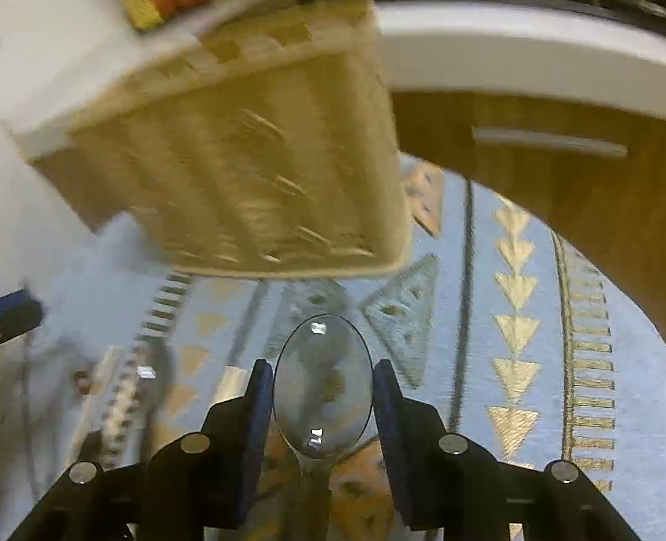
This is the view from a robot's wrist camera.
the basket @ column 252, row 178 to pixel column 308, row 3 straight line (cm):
32.0
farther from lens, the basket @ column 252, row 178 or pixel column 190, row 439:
basket @ column 252, row 178
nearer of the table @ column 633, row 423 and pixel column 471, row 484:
pixel column 471, row 484
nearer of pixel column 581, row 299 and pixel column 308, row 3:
pixel column 581, row 299
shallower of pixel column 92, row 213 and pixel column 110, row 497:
pixel column 110, row 497
